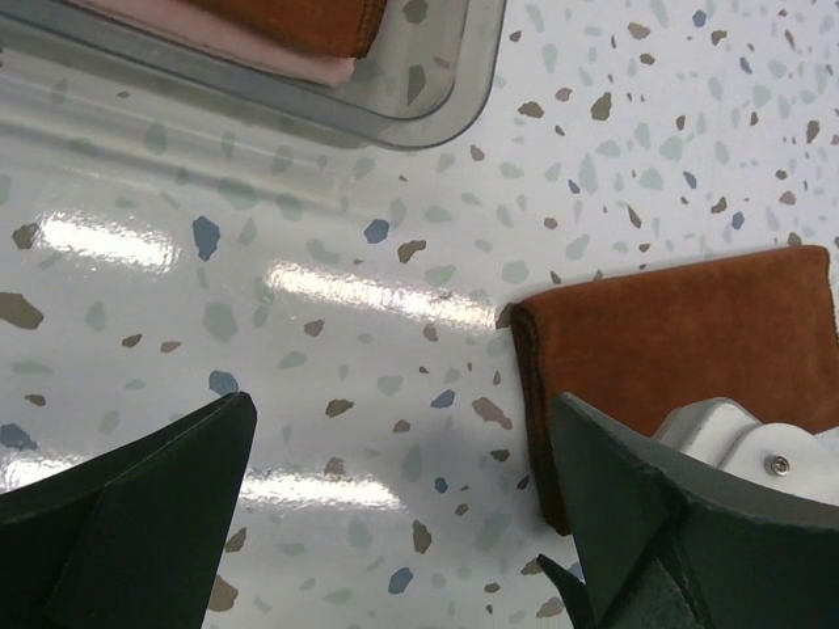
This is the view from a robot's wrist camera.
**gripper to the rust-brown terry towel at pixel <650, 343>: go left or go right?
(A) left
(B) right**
(B)

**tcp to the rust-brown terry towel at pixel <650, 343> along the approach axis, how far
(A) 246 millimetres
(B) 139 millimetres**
(B)

